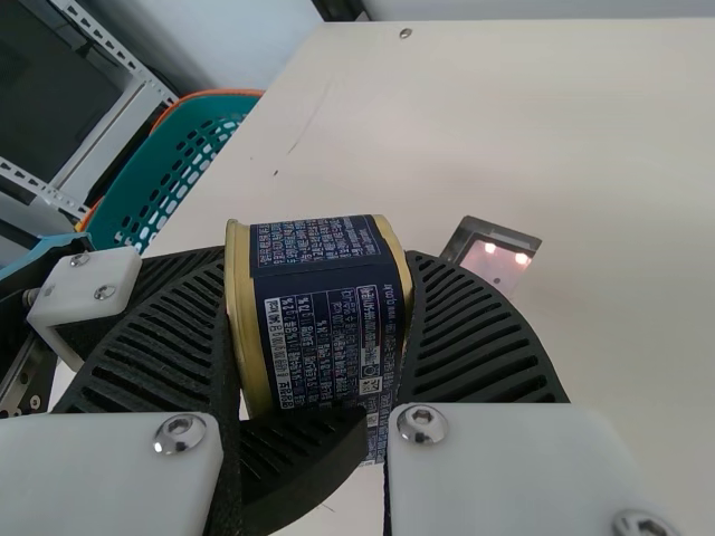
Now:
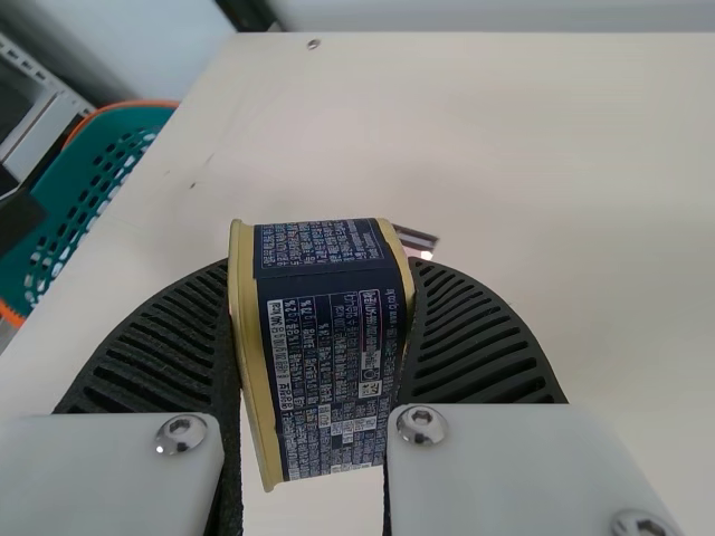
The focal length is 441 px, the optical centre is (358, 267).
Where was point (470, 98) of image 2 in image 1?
[580, 92]
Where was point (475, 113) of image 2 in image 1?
[585, 108]
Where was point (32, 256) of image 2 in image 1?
[116, 235]
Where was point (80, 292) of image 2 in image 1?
hidden
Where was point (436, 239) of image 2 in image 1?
[538, 242]
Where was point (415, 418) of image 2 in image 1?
on the gripper
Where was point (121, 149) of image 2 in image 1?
[201, 135]
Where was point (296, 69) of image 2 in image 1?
[385, 59]
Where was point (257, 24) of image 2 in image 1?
[346, 13]
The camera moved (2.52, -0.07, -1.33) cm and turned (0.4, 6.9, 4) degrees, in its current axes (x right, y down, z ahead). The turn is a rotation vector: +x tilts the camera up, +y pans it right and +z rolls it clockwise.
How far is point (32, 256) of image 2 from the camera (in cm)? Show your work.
Same point in image 1: (116, 235)
Lens distortion: small
With the camera's turn undone = (116, 235) rotated by (-0.4, -6.9, -4) degrees = (40, 256)
Parallax in x = 40 - 32 = 8 px, too small to triangulate
Depth by eye ≈ 75.1 cm
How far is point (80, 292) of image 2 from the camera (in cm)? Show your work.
Same point in image 1: hidden, so can't triangulate
Depth by eye ≈ 48.3 cm
